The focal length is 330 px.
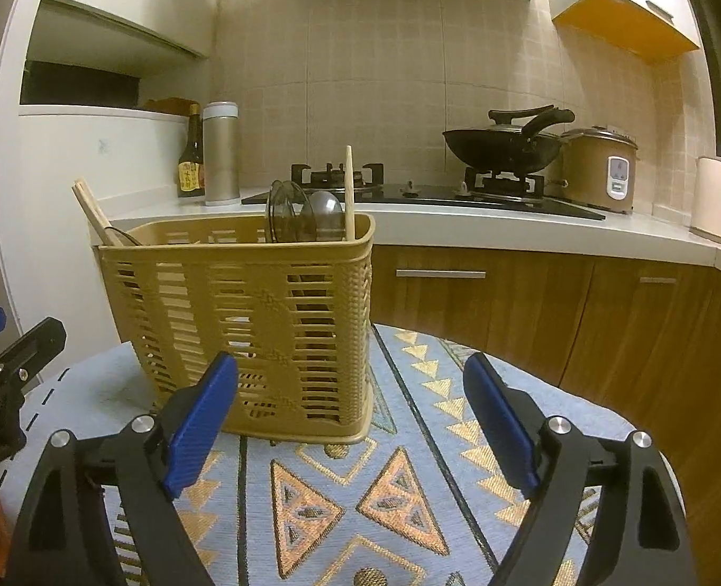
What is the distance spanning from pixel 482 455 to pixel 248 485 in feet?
0.52

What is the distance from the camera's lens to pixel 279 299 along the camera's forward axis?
16.7cm

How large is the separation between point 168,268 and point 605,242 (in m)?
0.61

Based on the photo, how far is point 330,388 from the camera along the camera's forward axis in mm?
196

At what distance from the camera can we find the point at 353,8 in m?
0.77

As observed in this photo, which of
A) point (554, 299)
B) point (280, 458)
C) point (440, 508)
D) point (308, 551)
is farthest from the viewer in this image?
point (554, 299)

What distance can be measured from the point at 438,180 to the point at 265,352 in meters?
0.95

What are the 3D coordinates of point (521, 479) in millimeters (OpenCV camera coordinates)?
(40, 47, 64)

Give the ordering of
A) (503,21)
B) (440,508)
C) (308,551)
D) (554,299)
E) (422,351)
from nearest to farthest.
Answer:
1. (308,551)
2. (440,508)
3. (422,351)
4. (554,299)
5. (503,21)

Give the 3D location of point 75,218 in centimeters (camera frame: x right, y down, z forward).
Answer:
(-57.3, -14.1, 45.6)

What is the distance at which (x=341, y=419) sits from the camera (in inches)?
8.16

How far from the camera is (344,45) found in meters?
0.83

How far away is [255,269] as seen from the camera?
6.30 inches

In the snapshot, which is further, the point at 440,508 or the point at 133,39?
the point at 133,39

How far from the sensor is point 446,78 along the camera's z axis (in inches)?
33.64

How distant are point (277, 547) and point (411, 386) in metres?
0.17

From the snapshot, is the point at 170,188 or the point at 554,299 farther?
the point at 170,188

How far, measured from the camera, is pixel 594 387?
1.931 ft

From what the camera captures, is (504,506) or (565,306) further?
(565,306)

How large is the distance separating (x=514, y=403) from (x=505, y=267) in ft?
1.49

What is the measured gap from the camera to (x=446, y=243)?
1.543ft

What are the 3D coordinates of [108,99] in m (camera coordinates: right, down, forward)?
(-0.882, -0.664, 0.726)

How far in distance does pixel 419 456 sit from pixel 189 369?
0.17 meters
